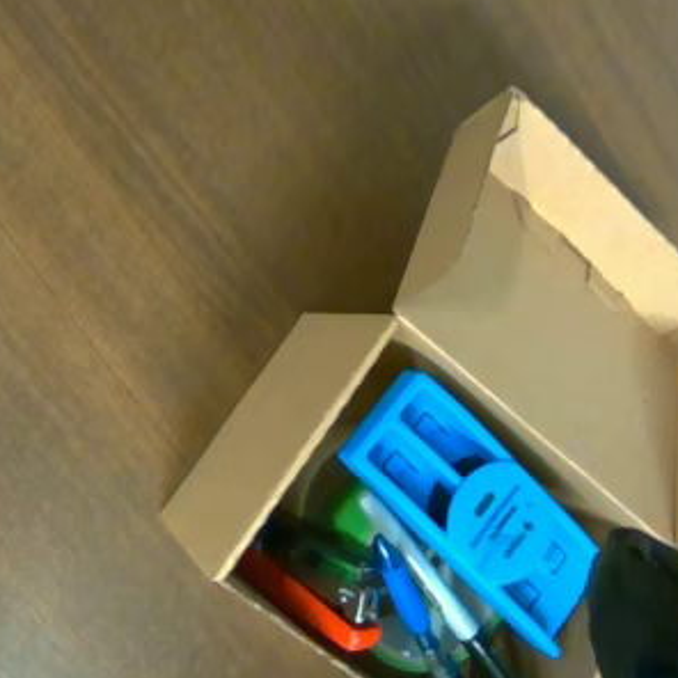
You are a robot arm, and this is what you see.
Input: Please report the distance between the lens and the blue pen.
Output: 0.344 meters.
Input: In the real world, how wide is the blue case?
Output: 0.053 meters.
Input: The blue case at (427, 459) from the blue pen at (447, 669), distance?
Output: 0.107 meters.
